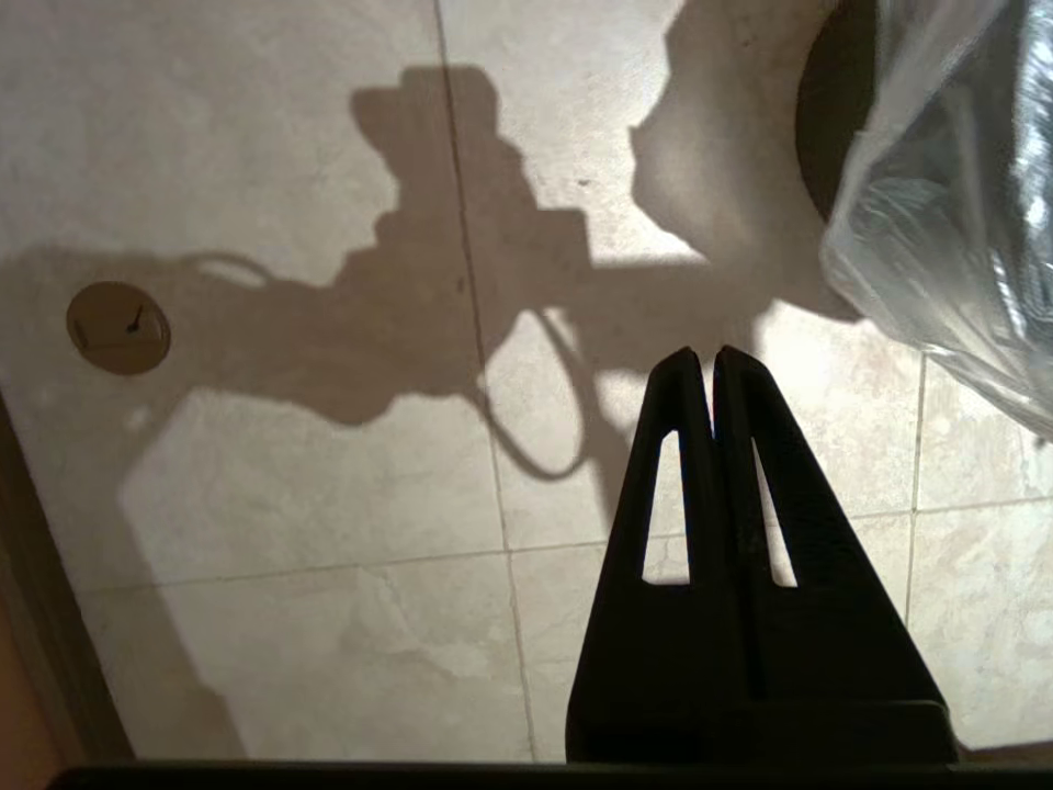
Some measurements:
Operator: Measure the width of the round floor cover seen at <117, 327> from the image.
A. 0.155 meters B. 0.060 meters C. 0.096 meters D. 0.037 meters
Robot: B
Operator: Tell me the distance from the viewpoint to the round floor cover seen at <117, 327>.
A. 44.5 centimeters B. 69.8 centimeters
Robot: A
